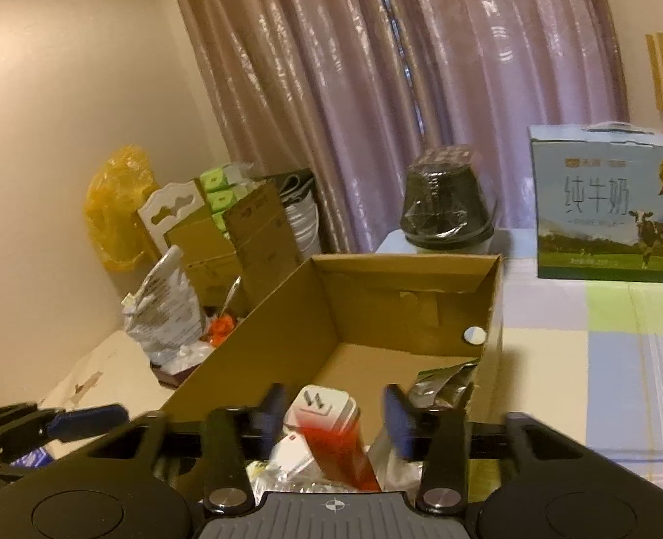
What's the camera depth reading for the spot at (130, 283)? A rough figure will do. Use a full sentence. In this image, the depth of the spot at (130, 283) is roughly 1.4 meters.
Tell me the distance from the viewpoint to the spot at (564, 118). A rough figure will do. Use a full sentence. From the look of it, the spot at (564, 118) is 1.0 meters from the camera.
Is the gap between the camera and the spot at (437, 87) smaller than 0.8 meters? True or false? False.
